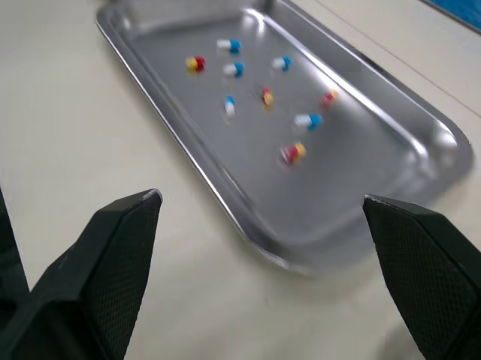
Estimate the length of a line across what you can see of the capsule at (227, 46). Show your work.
Physical size ≈ 2.3 cm
Edges: (217, 46), (240, 46)
Size in the image = 240 - 217 = 23 px
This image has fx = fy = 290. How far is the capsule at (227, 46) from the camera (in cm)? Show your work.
Distance = focal length × physical size / size in the image = 290 × 2.3 / 23 = 29.0 cm
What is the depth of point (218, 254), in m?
0.172
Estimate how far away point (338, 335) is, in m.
0.149
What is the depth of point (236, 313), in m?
0.153
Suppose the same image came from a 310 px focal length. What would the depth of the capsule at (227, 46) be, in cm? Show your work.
Distance = focal length × physical size / size in the image = 310 × 2.3 / 23 = 31.0 cm
